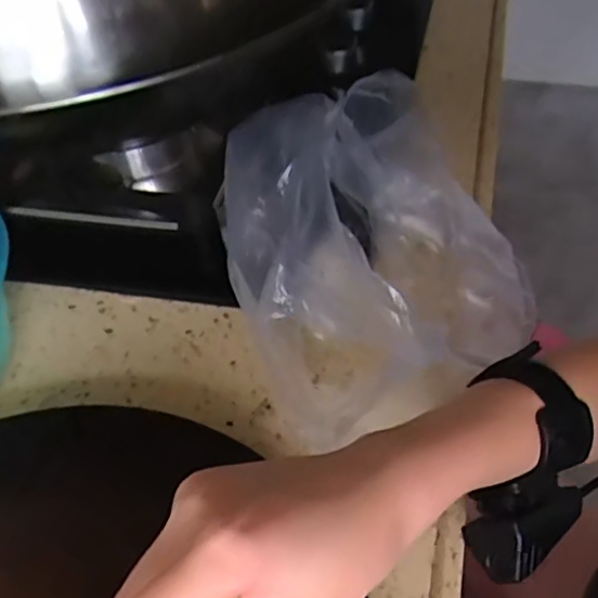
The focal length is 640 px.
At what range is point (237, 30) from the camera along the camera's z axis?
17.95 inches

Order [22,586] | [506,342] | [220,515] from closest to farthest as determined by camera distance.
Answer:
[220,515]
[22,586]
[506,342]

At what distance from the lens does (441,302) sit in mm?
424

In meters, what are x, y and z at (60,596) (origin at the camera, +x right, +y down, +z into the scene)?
(-0.113, 0.141, 0.306)

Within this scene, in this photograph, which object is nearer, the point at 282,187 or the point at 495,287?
the point at 282,187

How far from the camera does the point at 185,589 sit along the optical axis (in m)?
0.178

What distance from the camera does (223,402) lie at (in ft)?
1.380

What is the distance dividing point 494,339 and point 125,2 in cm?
30.1

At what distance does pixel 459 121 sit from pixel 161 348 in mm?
392

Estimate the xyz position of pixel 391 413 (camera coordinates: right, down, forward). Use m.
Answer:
(0.044, 0.054, 0.300)

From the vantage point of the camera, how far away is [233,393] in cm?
42.4

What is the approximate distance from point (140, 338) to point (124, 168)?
0.613 ft

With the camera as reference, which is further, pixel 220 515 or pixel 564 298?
pixel 564 298

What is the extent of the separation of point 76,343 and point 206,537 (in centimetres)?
31.9

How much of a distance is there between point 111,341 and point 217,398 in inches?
3.90

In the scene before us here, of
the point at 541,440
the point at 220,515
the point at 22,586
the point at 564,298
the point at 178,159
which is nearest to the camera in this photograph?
the point at 220,515

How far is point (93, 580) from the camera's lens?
0.304m

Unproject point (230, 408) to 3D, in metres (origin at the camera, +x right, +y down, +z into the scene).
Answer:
(-0.045, 0.072, 0.418)

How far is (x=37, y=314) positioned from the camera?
1.614 feet

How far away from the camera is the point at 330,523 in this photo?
0.203 meters

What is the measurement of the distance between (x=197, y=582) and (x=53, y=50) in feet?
1.200

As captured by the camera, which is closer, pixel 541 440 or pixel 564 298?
pixel 541 440

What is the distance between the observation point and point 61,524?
1.091 ft
